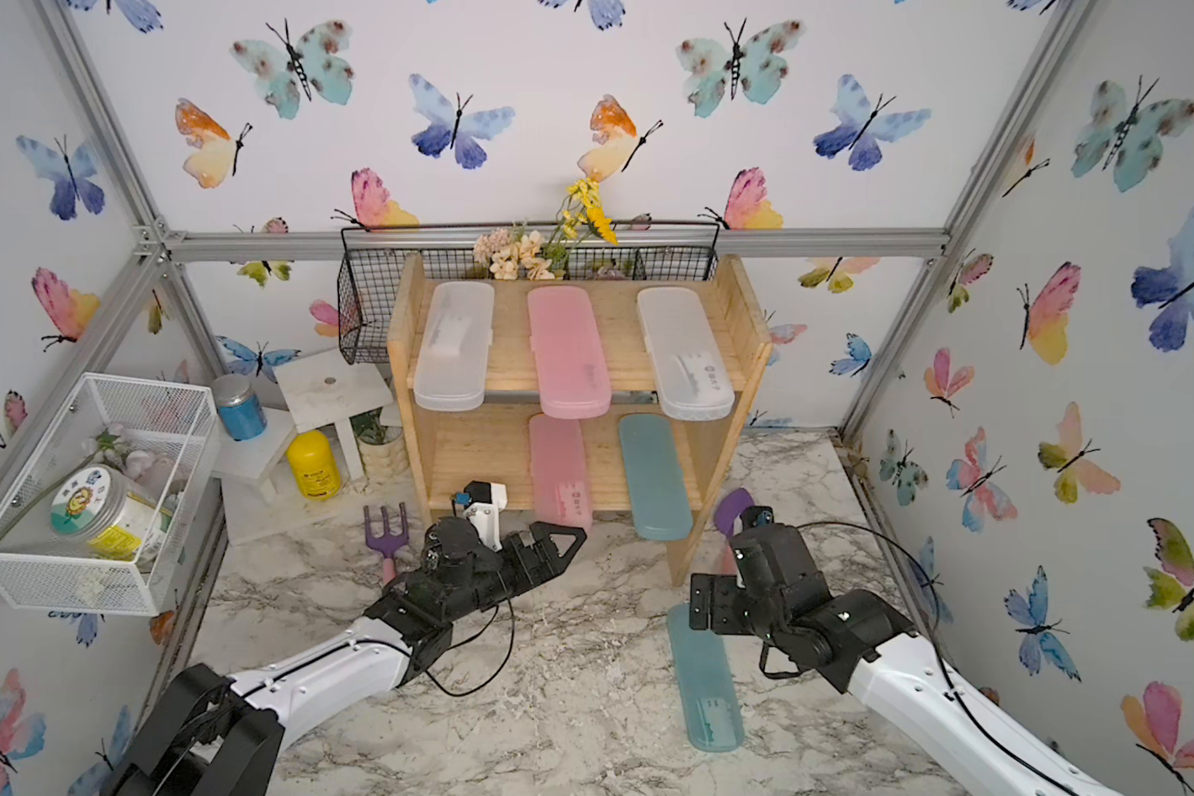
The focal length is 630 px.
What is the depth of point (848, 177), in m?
0.894
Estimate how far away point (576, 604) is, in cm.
100.3
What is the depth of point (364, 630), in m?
0.609
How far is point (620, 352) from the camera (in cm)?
71.9
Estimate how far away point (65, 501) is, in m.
0.655
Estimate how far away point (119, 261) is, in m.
0.908
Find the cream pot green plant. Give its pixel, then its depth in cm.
(368, 429), 107.8 cm
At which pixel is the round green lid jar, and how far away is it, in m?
(96, 503), 0.639 m
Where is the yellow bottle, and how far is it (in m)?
(318, 475), 1.060 m
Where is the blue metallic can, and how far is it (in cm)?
(240, 411), 97.3 cm
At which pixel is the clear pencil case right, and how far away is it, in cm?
(690, 373), 67.1 cm
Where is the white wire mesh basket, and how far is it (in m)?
(108, 518), 0.637 m
